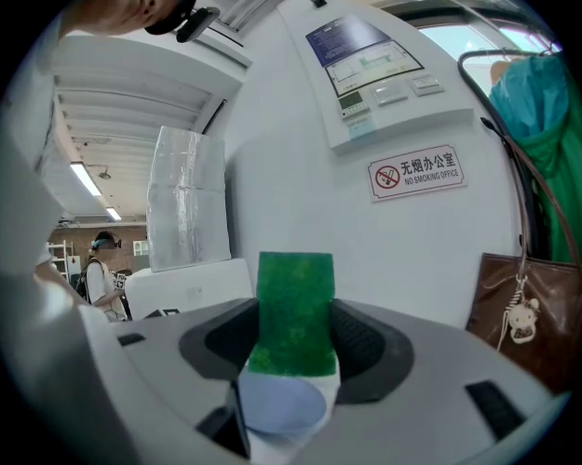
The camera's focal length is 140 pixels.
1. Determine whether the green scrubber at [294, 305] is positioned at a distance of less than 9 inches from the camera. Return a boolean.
true
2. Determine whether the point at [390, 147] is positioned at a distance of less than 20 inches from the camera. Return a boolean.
true
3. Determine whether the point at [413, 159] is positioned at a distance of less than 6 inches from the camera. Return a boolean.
false
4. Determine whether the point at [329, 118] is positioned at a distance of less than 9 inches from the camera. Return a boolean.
false
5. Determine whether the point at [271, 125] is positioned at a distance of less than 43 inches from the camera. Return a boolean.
true
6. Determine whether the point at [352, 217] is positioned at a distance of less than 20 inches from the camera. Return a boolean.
true
